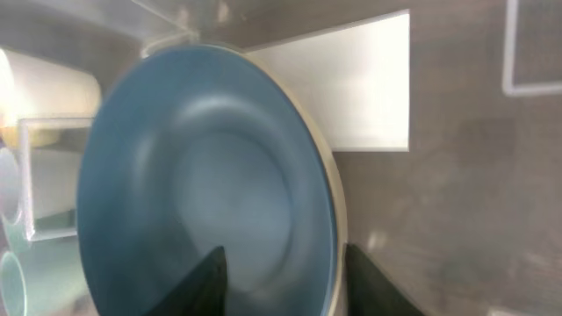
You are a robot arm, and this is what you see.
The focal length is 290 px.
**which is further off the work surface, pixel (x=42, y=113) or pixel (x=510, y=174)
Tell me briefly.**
The one that's higher is pixel (x=42, y=113).

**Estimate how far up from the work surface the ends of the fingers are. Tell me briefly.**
The tool tip's height over the work surface is 8.8 centimetres.

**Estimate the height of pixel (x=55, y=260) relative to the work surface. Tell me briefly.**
Pixel (x=55, y=260) is 4.9 centimetres above the work surface.

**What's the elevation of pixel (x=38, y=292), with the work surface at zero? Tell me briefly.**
Relative to the work surface, the height of pixel (x=38, y=292) is 6.8 centimetres.

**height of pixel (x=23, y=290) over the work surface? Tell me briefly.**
Measured up from the work surface, pixel (x=23, y=290) is at 7.7 centimetres.

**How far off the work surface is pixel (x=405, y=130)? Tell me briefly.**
Relative to the work surface, the height of pixel (x=405, y=130) is 0.0 centimetres.

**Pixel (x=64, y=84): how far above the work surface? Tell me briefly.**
Pixel (x=64, y=84) is 3.1 centimetres above the work surface.

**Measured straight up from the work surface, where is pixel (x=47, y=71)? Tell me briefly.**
Relative to the work surface, the height of pixel (x=47, y=71) is 4.6 centimetres.

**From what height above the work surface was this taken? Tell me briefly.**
The camera is 16.6 centimetres above the work surface.

